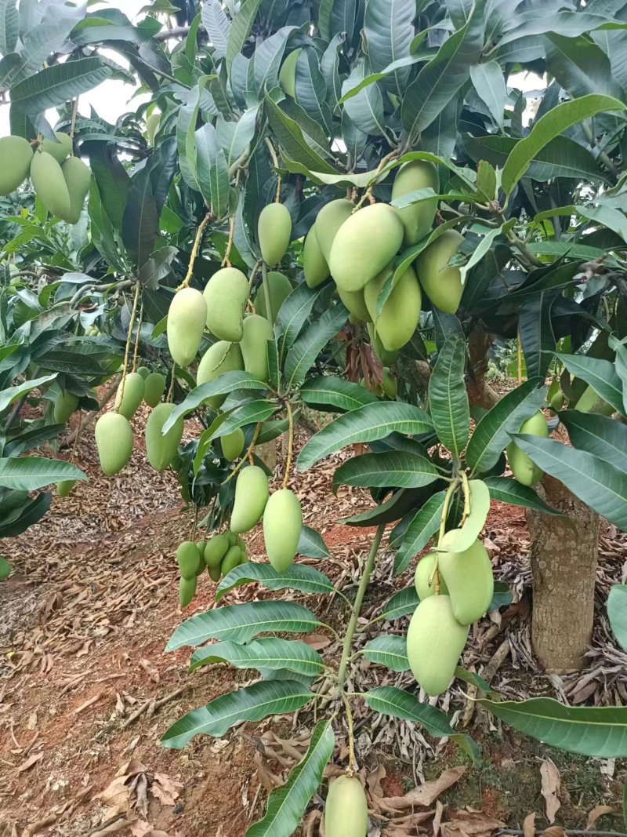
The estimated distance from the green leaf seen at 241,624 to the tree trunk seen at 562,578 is 71 cm.
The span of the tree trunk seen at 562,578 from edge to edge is 12 cm.
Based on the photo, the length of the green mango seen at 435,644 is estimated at 10 cm.
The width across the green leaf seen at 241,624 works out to 5 cm.
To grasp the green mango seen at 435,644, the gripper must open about 6 cm.
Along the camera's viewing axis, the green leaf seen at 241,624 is 105 cm out.
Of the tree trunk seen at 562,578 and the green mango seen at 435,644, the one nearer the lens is the green mango.
